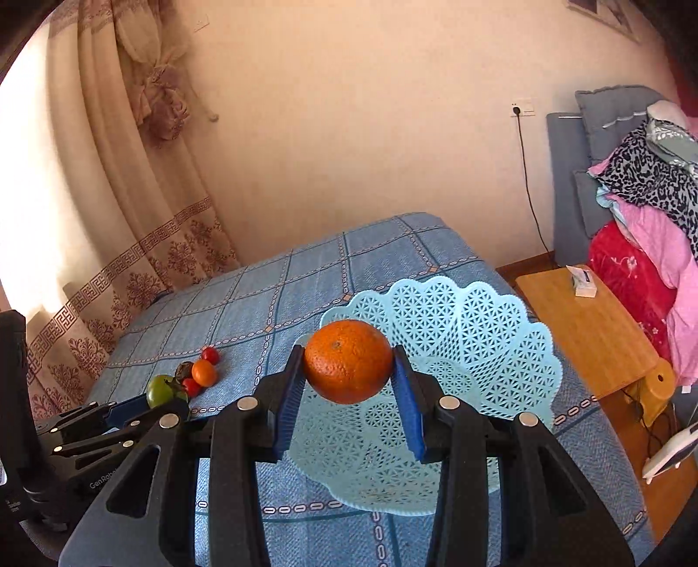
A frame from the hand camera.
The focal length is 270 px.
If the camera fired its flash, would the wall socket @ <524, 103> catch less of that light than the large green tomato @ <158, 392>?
Yes.
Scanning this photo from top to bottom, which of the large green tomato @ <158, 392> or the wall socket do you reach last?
The large green tomato.
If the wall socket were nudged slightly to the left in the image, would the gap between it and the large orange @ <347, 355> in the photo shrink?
Yes.
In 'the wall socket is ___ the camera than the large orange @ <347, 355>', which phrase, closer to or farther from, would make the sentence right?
Farther from.
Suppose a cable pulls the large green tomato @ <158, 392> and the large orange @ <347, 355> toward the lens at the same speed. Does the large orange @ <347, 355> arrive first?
Yes.
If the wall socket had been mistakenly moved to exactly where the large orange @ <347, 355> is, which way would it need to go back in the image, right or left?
Right.
